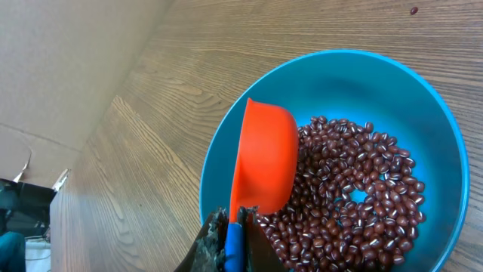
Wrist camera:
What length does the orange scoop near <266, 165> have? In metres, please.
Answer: 0.055
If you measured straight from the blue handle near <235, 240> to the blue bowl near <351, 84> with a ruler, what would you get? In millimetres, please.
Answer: 153
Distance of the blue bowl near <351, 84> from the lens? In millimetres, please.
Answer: 181
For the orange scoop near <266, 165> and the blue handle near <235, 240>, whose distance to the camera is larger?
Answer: orange scoop
